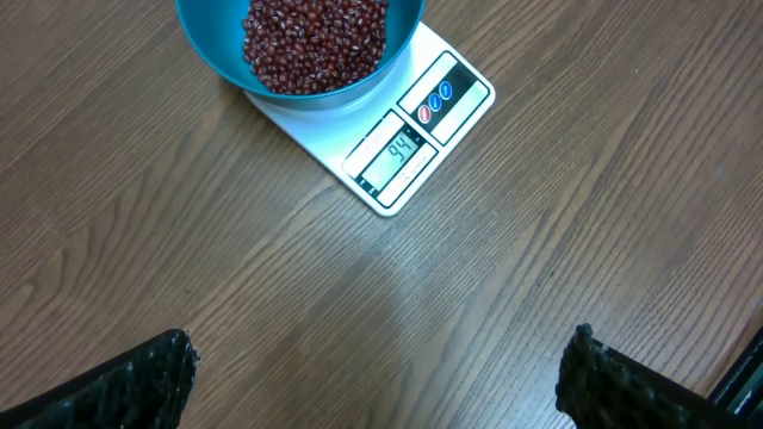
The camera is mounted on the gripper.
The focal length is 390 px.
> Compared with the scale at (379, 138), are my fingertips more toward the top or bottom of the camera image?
bottom
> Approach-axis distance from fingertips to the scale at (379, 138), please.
252 mm
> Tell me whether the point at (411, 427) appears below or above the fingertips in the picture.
below
